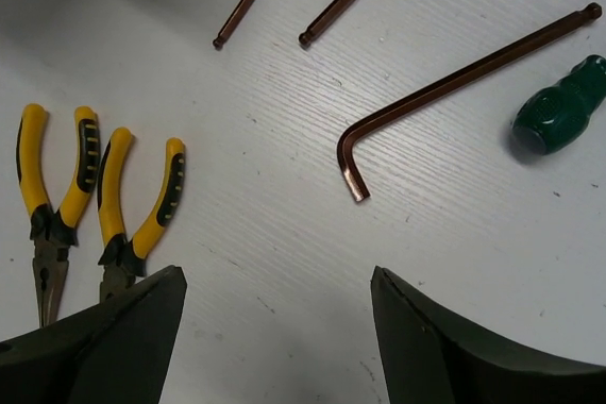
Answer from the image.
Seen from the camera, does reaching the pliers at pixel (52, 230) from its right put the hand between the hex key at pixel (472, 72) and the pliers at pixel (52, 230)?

yes

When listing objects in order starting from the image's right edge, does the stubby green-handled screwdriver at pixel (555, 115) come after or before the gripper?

before

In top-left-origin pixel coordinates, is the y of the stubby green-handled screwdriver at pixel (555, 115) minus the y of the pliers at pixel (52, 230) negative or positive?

negative

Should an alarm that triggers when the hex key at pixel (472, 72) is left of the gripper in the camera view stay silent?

yes

